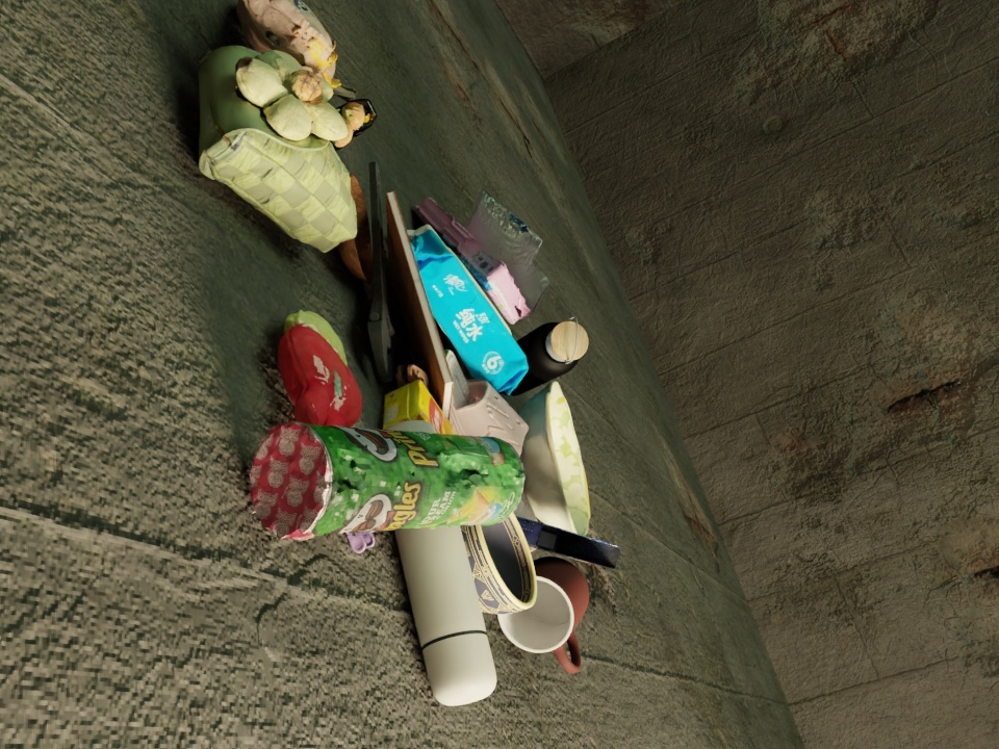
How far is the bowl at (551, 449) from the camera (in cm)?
113.7
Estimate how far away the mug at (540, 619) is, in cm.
92.1
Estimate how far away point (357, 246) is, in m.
0.900
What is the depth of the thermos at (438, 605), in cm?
75.8
